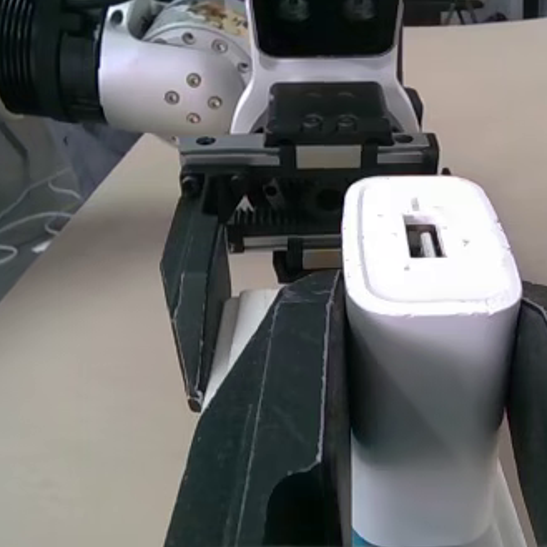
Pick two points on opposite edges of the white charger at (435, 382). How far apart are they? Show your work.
Actual span ≈ 5.6 cm
Opposite edges: (428, 177), (442, 546)
Span in the image = √((442 - 428)² + (546 - 177)²) = 369 px
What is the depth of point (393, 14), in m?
0.190
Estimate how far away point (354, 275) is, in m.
0.083
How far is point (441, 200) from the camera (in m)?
0.096
